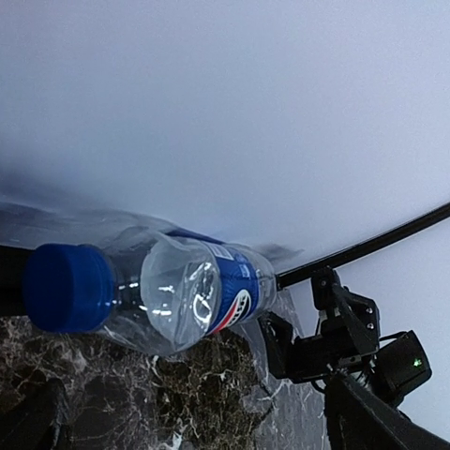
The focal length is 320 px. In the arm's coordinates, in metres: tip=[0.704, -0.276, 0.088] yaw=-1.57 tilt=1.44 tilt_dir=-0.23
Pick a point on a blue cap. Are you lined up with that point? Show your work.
Blue cap: at (68, 285)
Going straight down, the gripper lands at: (73, 415)
Error right in the picture ≈ -0.046 m
Error up in the picture ≈ 0.021 m
Picture right, in the arm's axes = (cos(yaw), sin(yaw)) = (cos(-1.57), sin(-1.57)) = (0.001, -1.000)
Picture up, in the arm's axes = (-sin(yaw), cos(yaw)) = (1.000, 0.001)
Move = error right × picture right + error up × picture up = -0.046 × (0.001, -1.000) + 0.021 × (1.000, 0.001) = (0.021, 0.046) m
Target = tip + move = (0.704, -0.276) + (0.021, 0.046) = (0.725, -0.230) m
Length of the move = √(0.021² + 0.046²) = 0.051 m
Lined up (within 0.02 m)? 0.051 ≥ 0.02, so no
